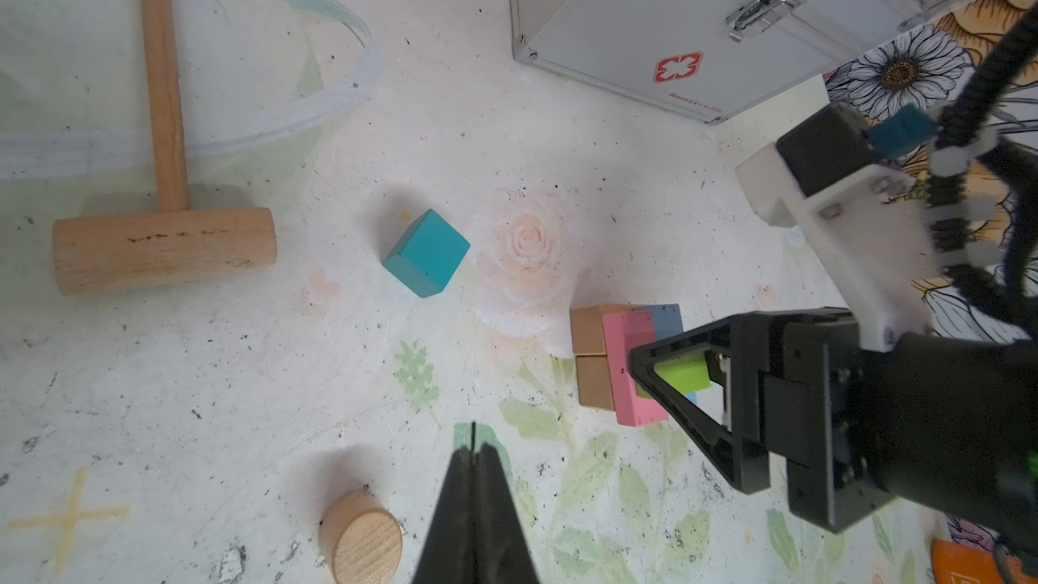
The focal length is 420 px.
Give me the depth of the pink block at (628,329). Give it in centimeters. 24.8 cm
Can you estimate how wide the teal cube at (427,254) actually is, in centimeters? 3.2 cm
